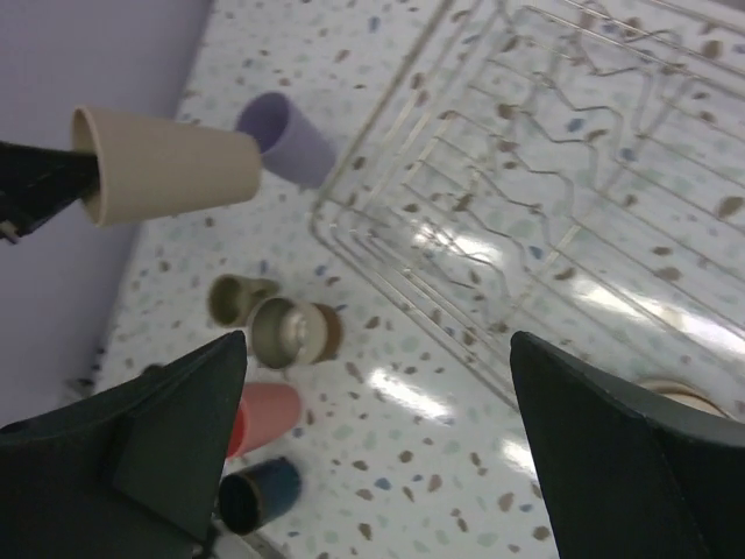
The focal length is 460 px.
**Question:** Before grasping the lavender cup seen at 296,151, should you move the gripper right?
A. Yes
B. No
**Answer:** B

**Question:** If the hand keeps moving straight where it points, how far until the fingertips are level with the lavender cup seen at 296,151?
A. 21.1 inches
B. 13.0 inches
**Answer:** B

